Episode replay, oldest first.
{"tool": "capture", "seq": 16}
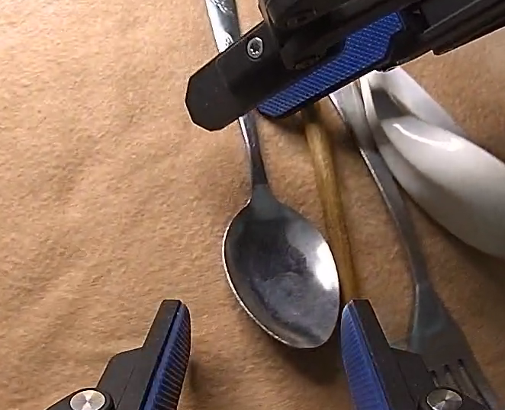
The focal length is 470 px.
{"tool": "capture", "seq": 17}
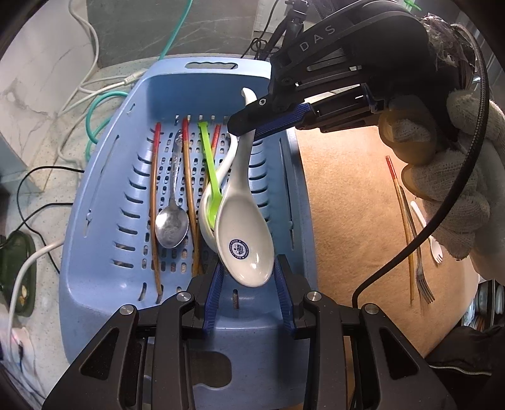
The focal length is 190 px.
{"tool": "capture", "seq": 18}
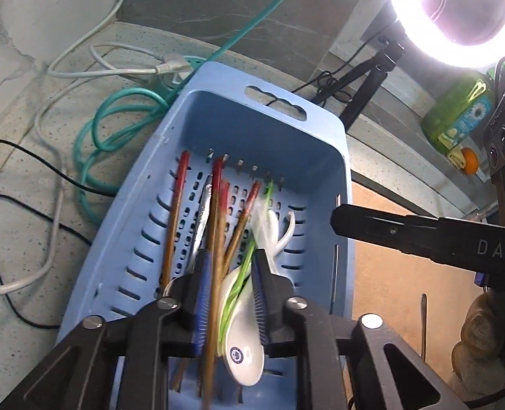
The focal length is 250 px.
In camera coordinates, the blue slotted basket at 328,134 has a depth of 25.5cm.
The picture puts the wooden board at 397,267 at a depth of 27.4cm.
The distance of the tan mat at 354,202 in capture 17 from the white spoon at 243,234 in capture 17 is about 14.4cm.
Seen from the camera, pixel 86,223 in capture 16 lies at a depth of 14.0cm.
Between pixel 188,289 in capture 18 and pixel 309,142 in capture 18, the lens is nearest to pixel 188,289 in capture 18.
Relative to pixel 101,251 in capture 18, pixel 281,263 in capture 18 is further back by 12.4cm.
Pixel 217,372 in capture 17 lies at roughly 8.2cm from the camera.
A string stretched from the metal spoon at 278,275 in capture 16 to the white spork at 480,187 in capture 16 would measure 6.7cm.
